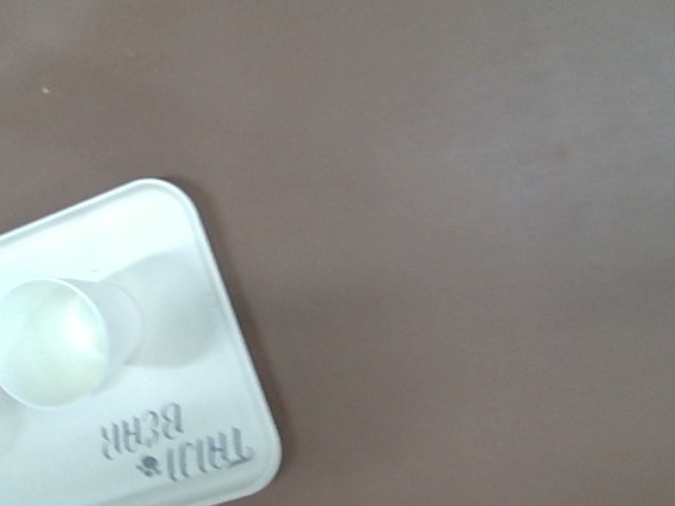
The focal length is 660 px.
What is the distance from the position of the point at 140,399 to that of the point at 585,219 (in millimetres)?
311

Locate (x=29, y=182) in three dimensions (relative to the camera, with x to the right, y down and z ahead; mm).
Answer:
(-211, -49, 440)

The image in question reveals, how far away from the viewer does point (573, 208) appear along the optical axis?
0.42 m

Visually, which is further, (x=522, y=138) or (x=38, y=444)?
(x=38, y=444)

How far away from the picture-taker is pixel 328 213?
16.79 inches

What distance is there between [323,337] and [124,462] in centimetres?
16.7

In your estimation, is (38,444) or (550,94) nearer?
(550,94)

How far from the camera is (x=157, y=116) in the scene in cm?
43.2

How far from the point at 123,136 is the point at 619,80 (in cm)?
31.0

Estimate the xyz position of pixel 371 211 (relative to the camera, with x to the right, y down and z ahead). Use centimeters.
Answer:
(2.1, -2.6, 42.5)

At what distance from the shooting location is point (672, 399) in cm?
41.5

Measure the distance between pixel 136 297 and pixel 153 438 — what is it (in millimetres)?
99

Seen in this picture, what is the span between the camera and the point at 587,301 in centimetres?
41.7

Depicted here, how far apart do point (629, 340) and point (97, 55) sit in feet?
1.26

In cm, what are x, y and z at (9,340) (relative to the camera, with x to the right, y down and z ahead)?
(-19.8, 5.2, 37.8)

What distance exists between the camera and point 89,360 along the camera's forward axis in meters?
0.43

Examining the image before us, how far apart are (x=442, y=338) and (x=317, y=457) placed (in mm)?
115

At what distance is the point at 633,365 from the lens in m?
0.42

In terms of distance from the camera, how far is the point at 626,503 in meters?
0.42

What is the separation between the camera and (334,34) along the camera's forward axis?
42.3 centimetres
